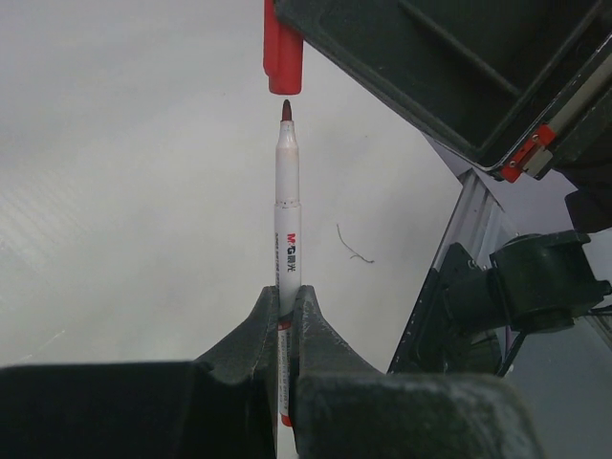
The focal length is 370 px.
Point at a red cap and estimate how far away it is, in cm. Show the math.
Pixel: (283, 43)
Edges: (264, 47), (302, 48)
Size in the image = sqrt((302 - 264)**2 + (48 - 47)**2) = 38 px
Real size ~ 1.2 cm
Distance from the camera = focal length * real size / size in the image = 370 * 1.2 / 38 = 11.7 cm
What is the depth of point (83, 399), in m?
0.033
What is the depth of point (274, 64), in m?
0.113
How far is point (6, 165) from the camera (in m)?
0.225
